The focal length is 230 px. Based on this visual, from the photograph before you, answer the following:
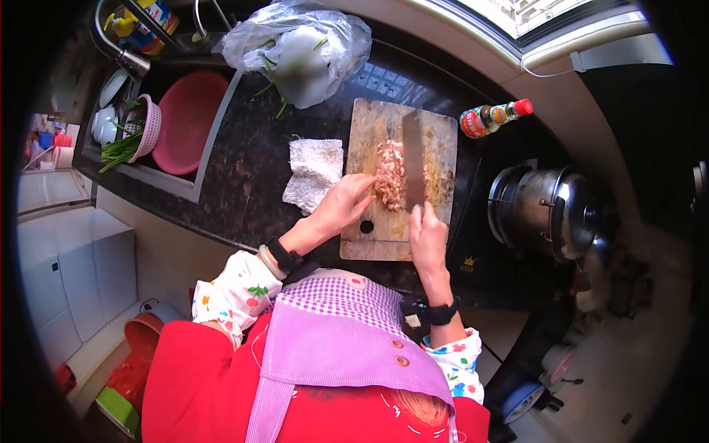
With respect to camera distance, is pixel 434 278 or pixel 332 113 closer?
pixel 434 278

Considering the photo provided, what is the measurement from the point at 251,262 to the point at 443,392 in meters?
0.303

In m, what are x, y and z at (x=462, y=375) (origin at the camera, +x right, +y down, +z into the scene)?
(0.160, 0.252, 0.279)

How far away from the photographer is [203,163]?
0.410 m

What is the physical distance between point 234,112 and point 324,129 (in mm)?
218

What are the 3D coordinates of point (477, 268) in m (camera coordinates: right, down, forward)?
(0.312, 0.132, 0.560)

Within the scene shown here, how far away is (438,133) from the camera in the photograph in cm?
46.9

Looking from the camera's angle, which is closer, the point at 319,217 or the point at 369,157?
the point at 319,217

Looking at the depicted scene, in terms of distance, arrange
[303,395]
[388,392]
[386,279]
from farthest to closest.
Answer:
[386,279] > [388,392] > [303,395]

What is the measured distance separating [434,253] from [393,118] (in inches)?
11.61

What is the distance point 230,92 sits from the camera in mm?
390

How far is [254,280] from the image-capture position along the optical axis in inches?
11.32

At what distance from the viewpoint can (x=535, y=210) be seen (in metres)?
0.377

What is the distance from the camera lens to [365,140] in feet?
1.460

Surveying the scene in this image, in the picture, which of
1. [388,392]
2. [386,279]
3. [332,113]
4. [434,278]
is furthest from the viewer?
[386,279]

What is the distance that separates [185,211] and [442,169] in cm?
61.2

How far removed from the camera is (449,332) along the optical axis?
12.72 inches

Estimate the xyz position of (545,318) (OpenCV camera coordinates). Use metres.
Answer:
(0.787, 0.427, 0.676)

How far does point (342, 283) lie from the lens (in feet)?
1.266

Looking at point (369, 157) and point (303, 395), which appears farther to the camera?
point (369, 157)

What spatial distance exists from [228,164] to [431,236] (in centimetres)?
43.4

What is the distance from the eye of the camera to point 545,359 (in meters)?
0.656

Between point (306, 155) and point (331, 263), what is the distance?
0.779ft
